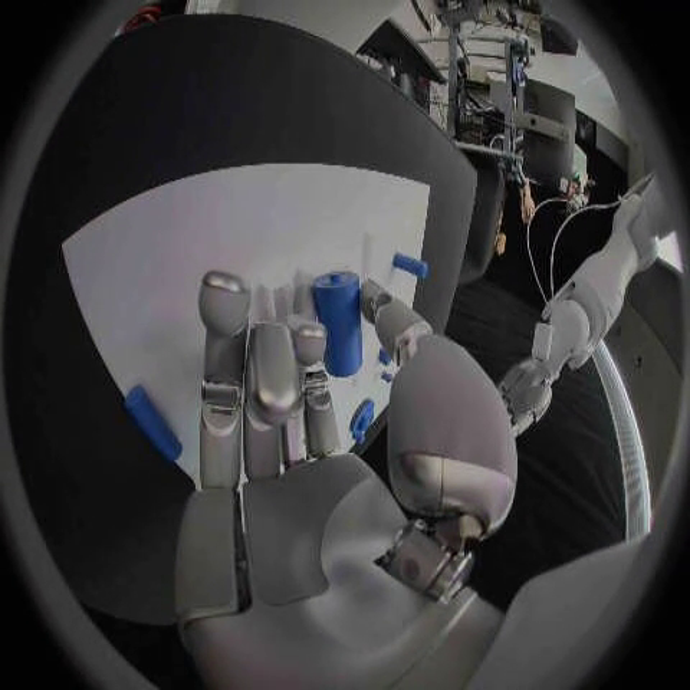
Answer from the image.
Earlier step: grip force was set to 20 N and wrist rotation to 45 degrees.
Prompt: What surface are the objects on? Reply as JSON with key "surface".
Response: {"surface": "white sheet or board on a dark table"}

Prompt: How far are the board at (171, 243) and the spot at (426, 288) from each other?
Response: I get 41.4 centimeters.

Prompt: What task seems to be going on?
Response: The robot hand seems to be reaching to grasp a blue cylinder.

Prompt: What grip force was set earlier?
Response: 20 N

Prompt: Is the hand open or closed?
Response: The robot hand is partly open, with its fingers and thumb apart.

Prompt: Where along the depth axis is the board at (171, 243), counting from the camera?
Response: Estimated at 7.7 centimeters.

